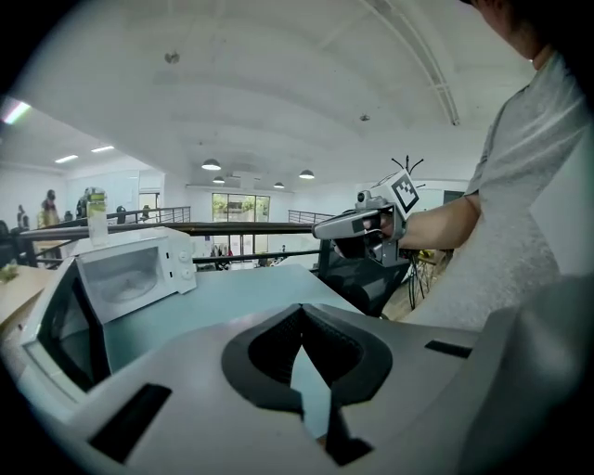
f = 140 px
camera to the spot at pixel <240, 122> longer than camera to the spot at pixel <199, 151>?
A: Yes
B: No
B
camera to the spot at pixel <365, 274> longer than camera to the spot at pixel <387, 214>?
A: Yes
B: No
A
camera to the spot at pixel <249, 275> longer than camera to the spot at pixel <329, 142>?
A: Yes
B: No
B
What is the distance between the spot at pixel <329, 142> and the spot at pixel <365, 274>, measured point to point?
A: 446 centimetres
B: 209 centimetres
A
